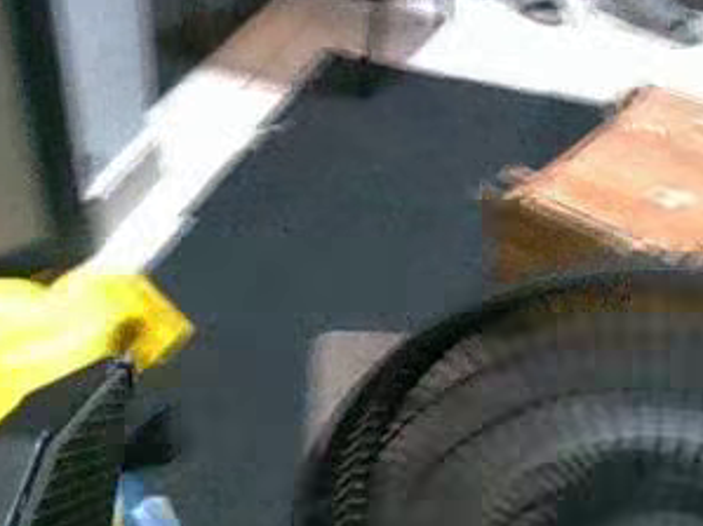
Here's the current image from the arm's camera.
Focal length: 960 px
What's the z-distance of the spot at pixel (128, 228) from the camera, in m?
1.434 m
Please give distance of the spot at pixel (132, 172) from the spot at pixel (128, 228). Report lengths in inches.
3.4 in
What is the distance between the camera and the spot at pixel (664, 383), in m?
0.385 m
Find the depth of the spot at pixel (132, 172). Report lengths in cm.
142.9 cm
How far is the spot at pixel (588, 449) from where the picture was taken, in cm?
40.4 cm
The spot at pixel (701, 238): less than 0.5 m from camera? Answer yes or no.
no
